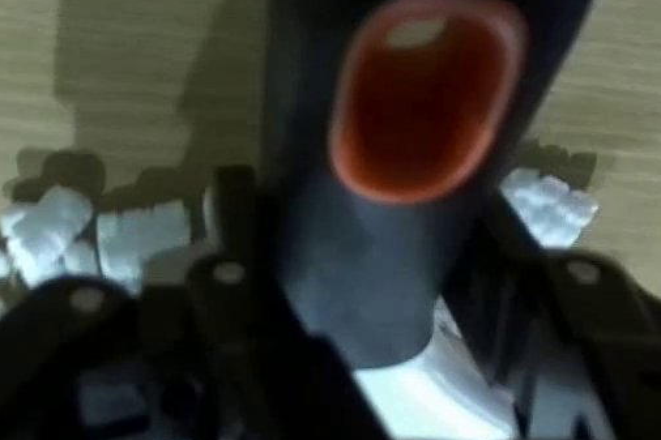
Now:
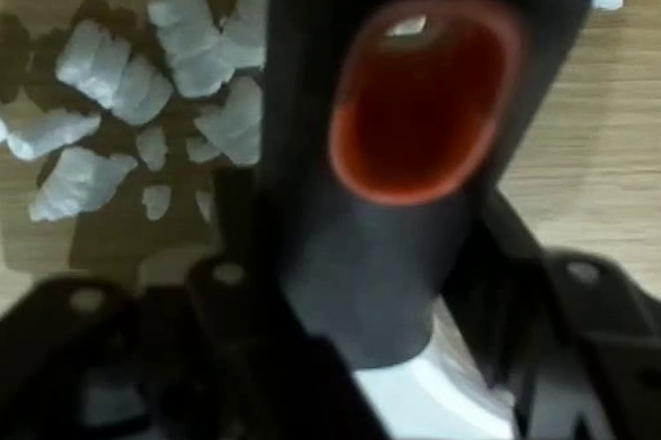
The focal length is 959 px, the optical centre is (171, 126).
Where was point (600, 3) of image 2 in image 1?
hidden
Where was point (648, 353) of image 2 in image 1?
on the gripper
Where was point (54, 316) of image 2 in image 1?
on the gripper
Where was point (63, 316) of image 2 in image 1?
on the gripper
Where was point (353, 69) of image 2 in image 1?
on the gripper
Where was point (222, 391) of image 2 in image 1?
on the gripper
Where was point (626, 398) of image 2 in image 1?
on the gripper
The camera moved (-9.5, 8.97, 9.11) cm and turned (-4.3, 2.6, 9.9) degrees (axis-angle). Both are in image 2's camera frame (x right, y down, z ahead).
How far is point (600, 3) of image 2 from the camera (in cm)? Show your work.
Match in image 1: hidden, so can't triangulate
Estimated depth ≈ 26.0 cm
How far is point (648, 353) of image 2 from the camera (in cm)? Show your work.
Match in image 1: it moves with the camera, so can't triangulate
Estimated depth ≈ 10.2 cm
